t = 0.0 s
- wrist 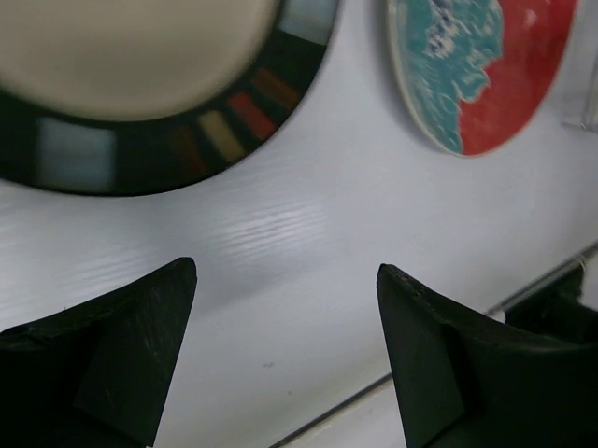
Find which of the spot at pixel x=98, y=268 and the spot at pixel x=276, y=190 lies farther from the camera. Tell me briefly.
My answer is the spot at pixel x=276, y=190.
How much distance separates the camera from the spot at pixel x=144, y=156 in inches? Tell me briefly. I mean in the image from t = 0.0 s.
The camera is 6.5 inches from the spot at pixel x=144, y=156.
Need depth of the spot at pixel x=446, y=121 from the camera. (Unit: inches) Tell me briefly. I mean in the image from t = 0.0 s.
The spot at pixel x=446, y=121 sits about 10.9 inches away.
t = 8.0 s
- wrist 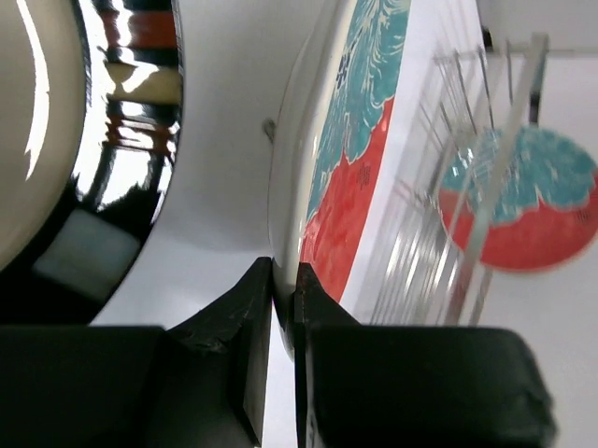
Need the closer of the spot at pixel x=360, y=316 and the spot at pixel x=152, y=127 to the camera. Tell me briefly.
The spot at pixel x=152, y=127, by the look of it.
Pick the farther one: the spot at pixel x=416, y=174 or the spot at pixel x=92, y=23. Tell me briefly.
The spot at pixel x=416, y=174, by depth.
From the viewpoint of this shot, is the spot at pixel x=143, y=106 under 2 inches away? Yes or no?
no
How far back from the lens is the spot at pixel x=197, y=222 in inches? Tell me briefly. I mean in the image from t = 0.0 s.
Roughly 8.2 inches.
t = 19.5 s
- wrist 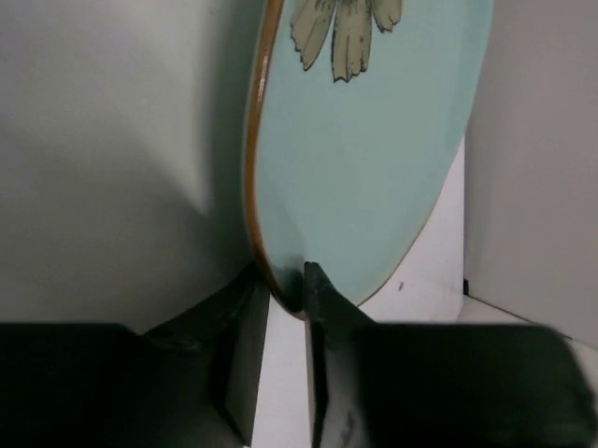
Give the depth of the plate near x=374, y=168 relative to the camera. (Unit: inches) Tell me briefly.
Looks like 7.2 inches.
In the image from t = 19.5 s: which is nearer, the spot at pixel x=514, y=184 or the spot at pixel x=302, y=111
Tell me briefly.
That's the spot at pixel x=302, y=111.
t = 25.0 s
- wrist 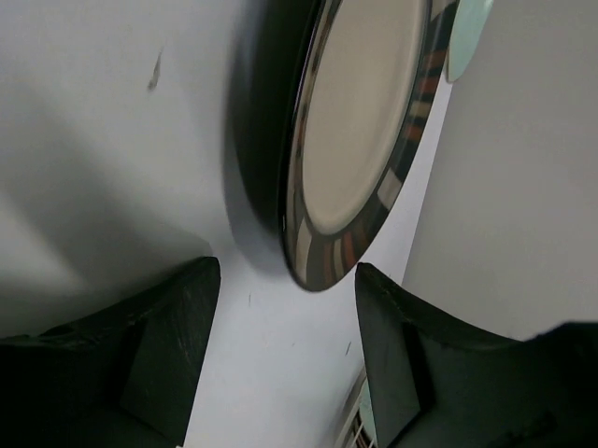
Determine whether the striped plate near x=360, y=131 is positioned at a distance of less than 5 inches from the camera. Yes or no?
no
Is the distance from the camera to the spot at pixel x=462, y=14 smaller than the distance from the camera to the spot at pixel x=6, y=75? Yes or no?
no
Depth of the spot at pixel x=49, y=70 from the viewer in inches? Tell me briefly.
2.9 inches.
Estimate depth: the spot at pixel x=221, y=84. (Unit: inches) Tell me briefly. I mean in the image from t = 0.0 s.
Somewhere near 7.2 inches.
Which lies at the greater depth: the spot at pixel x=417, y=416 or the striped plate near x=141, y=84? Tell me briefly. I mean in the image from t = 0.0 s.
Probably the striped plate near x=141, y=84.
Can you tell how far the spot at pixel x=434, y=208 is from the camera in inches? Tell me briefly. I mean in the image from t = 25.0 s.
29.1 inches from the camera.
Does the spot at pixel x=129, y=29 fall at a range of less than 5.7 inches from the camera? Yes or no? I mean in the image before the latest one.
yes
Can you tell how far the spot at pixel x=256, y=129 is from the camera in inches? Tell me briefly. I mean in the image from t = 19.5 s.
Depth: 4.0 inches.
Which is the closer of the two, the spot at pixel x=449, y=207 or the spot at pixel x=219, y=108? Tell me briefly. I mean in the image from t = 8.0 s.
Closer: the spot at pixel x=219, y=108
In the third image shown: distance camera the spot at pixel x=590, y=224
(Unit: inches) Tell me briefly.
About 16.1 inches.
